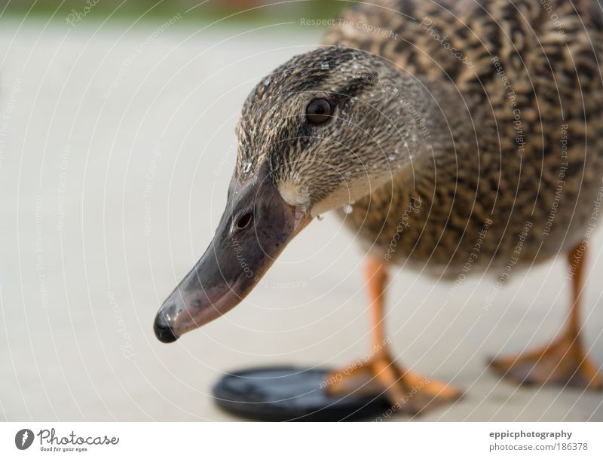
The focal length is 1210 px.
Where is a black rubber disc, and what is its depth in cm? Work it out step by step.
Location: (290, 396)
Opposite edges: (213, 387), (388, 407)
Size in pixels = √((388 - 213)² + (407 - 387)²) = 176 px
Actual size ≈ 6.5 cm
Depth = focal length × actual size / size in pixels = 1210 × 6.5 / 176 = 44.7 cm
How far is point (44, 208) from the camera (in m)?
0.560
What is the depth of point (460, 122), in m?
0.386
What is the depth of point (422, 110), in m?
0.373
